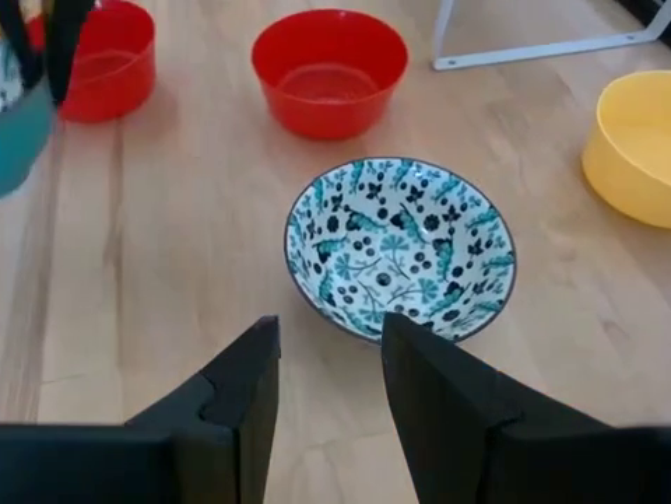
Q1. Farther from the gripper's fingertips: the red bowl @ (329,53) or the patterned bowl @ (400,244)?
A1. the red bowl

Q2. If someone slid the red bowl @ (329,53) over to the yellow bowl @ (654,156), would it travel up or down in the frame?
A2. down

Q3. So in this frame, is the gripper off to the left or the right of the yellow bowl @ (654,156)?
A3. left

